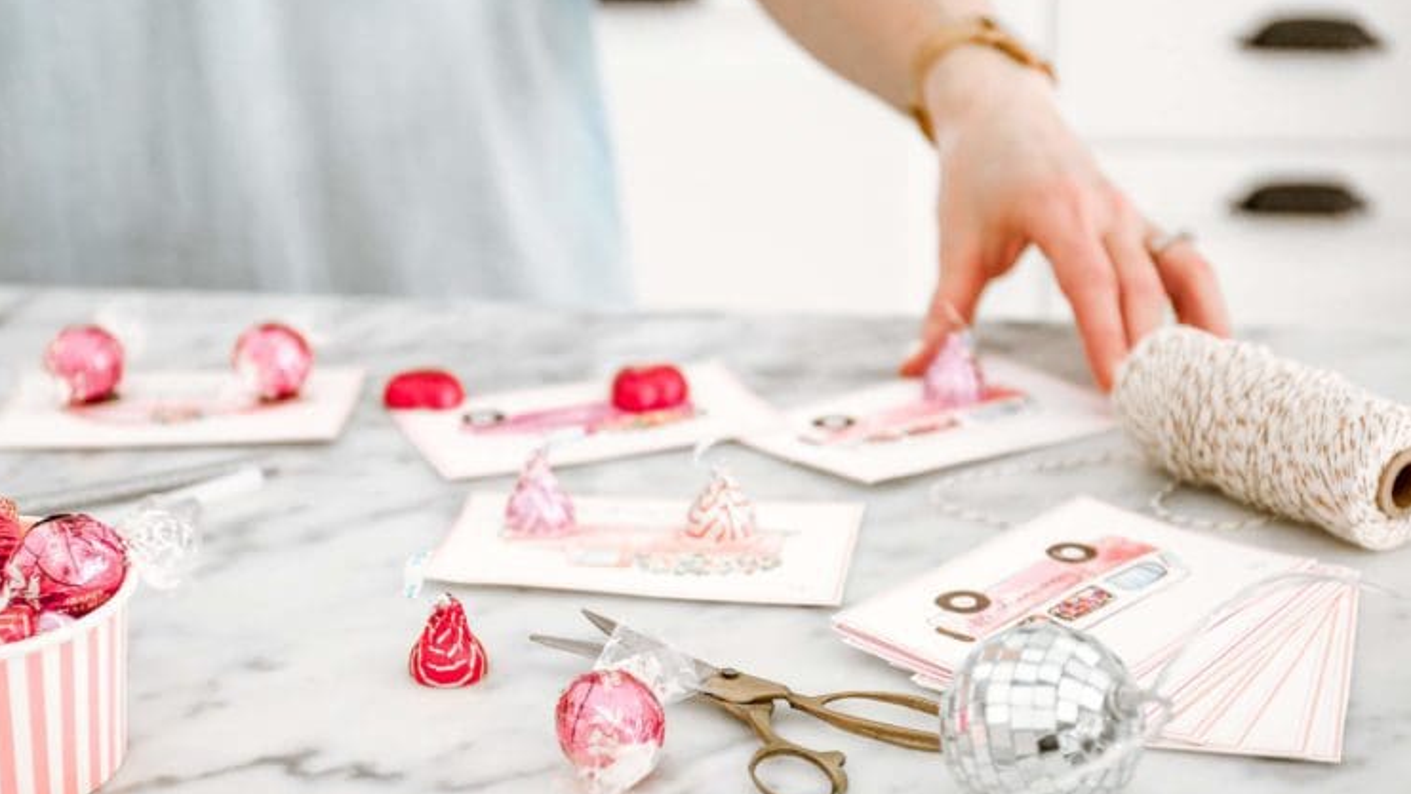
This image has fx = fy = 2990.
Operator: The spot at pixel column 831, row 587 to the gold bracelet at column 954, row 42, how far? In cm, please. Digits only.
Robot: 32
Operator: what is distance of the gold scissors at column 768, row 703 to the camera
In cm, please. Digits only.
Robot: 78
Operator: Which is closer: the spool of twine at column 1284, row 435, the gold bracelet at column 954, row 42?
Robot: spool of twine
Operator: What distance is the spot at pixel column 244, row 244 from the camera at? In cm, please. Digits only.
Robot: 125
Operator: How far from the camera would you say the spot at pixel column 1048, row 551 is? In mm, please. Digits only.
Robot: 879
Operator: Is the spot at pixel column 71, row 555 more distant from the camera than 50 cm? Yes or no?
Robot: yes
